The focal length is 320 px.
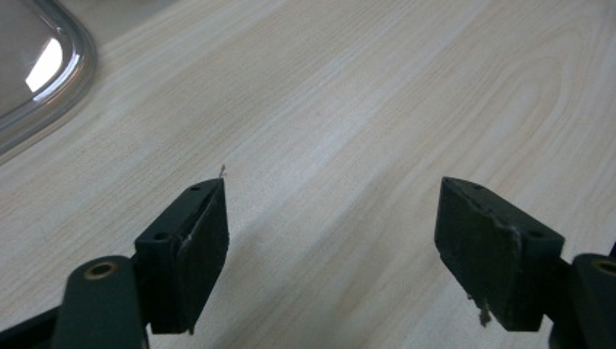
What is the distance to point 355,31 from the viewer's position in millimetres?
169

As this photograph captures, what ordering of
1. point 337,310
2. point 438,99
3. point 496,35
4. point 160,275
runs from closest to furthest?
1. point 160,275
2. point 337,310
3. point 438,99
4. point 496,35

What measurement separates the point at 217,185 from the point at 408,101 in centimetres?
10.6

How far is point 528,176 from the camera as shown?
5.50 inches

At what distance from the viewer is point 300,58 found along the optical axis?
0.159 metres

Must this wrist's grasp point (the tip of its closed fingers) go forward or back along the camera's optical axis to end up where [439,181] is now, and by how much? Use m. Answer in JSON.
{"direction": "forward", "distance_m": 0.024}

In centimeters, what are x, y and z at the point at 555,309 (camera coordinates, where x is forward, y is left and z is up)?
(6.4, -5.1, -2.8)

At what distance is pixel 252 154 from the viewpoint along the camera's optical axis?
0.135 meters

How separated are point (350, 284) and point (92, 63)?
0.154 meters

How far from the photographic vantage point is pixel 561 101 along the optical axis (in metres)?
0.159

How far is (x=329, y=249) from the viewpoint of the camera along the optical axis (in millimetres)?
121

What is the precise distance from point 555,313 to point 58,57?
202mm

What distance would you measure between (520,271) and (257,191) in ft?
0.301

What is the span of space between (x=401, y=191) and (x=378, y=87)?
5.4cm

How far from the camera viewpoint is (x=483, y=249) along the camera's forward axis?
2.94 inches

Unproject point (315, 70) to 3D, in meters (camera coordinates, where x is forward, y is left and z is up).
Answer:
(0.156, -0.005, 0.051)

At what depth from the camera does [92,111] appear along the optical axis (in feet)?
0.455

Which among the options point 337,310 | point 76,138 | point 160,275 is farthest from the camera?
point 76,138

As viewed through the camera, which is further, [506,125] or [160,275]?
[506,125]

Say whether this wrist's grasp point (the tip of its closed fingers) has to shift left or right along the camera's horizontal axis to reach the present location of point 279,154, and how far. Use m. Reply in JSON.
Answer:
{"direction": "left", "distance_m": 0.022}

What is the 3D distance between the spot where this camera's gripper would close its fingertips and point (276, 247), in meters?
0.032

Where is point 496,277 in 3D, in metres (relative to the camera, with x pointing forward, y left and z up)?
(0.071, -0.043, -0.023)

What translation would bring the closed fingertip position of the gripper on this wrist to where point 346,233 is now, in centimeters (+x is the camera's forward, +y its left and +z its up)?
(1.2, -0.5, -1.7)

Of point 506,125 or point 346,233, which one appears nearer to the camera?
point 346,233

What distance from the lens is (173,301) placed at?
64 mm

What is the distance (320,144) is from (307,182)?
0.019 m
